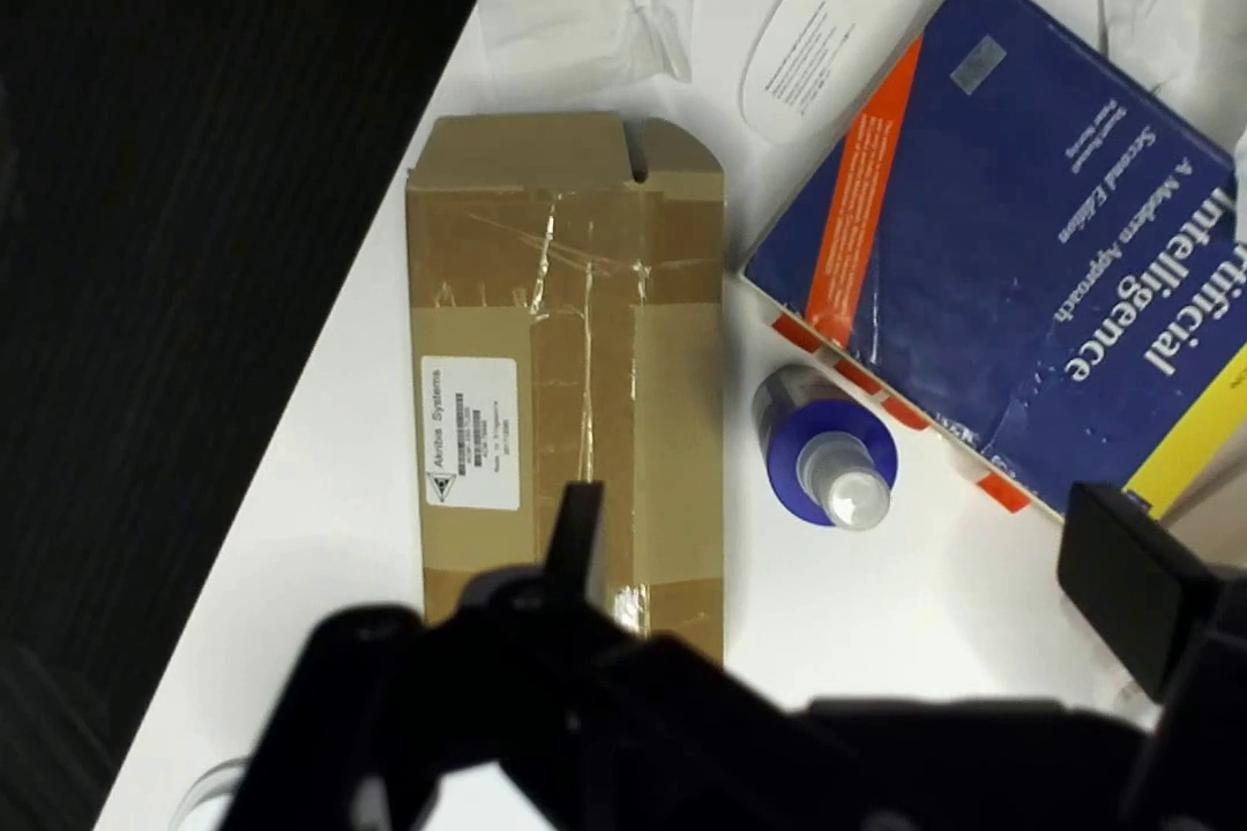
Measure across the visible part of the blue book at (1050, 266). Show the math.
Actual span ~ 23.8 cm
Edges: (858, 116), (1244, 417)
Apparent span = sqrt((1244 - 858)**2 + (417 - 116)**2) = 489 px
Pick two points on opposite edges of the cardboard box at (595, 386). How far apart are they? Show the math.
Actual span ~ 15.2 cm
Edges: (415, 386), (721, 386)
Apparent span = 721 - 415 = 306 px
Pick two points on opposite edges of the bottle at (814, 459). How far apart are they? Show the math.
Actual span ~ 4.9 cm
Edges: (781, 502), (860, 403)
Apparent span = sqrt((860 - 781)**2 + (502 - 403)**2) = 127 px
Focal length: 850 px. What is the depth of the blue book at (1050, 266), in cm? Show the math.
Distance = focal length * actual span / apparent span = 850 * 23.8 / 489 = 41.4 cm
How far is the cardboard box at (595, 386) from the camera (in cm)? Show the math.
Distance = focal length * actual span / apparent span = 850 * 15.2 / 306 = 42.2 cm
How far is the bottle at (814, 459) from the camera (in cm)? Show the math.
Distance = focal length * actual span / apparent span = 850 * 4.9 / 127 = 32.8 cm
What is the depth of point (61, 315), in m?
1.311
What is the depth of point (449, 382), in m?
0.420
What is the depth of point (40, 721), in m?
1.452
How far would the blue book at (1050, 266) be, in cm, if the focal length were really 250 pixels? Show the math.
Distance = focal length * actual span / apparent span = 250 * 23.8 / 489 = 12.2 cm
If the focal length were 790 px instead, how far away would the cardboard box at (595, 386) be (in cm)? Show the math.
Distance = focal length * actual span / apparent span = 790 * 15.2 / 306 = 39.2 cm
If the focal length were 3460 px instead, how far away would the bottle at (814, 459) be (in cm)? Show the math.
Distance = focal length * actual span / apparent span = 3460 * 4.9 / 127 = 133.5 cm
